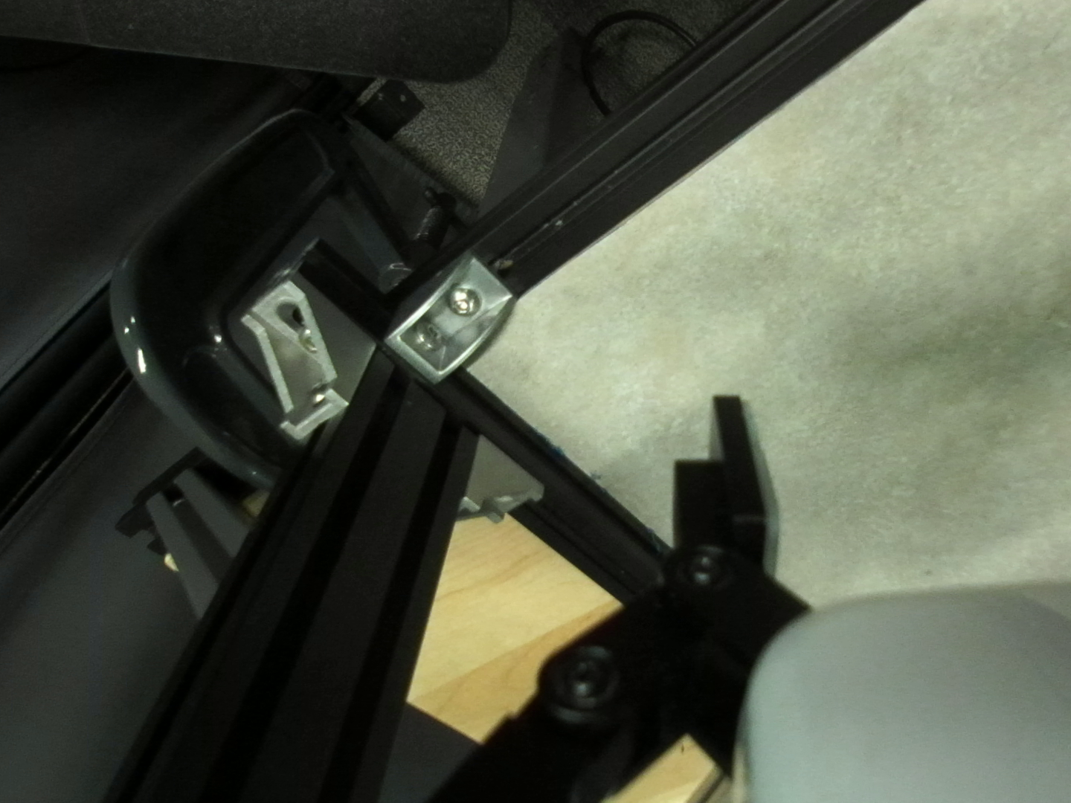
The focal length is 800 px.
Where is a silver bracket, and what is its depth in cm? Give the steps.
Pixel: (451, 324)
Opposite edges: (407, 360), (495, 276)
Size in the image = √((495 - 407)² + (360 - 276)²) = 122 px
Real size ≈ 3.4 cm
Distance from the camera = focal length · real size / size in the image = 800 · 3.4 / 122 = 22.3 cm
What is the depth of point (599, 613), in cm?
32.3
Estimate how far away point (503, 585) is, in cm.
31.2
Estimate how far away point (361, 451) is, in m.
0.193
